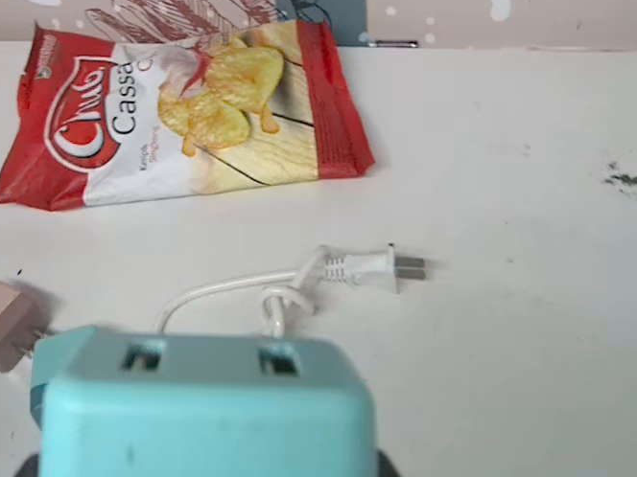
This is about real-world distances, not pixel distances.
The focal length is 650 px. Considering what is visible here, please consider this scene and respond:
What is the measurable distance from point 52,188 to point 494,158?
0.32 m

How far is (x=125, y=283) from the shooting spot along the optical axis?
43.6 cm

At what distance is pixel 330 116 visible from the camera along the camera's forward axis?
48.8 cm

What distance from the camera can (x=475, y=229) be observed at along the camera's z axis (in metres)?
0.44

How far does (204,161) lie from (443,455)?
233 mm

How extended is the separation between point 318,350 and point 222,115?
396mm

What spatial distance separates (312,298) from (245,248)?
0.06m

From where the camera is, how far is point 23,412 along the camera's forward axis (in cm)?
38.0

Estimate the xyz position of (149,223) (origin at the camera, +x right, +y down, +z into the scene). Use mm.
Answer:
(-125, -11, 468)

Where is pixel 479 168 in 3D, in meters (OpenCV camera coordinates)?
(0.109, -0.050, 0.477)

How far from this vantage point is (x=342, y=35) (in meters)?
0.62

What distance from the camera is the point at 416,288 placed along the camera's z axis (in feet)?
1.37

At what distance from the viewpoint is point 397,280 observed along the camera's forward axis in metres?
0.40

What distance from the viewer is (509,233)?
43.9cm

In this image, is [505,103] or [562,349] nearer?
[562,349]

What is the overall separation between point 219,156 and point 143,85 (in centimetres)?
9.1

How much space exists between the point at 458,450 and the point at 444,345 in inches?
2.18

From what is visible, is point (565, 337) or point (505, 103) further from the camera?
point (505, 103)

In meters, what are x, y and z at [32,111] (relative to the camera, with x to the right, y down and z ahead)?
(-0.226, -0.093, 0.475)

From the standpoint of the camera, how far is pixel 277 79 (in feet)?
1.61
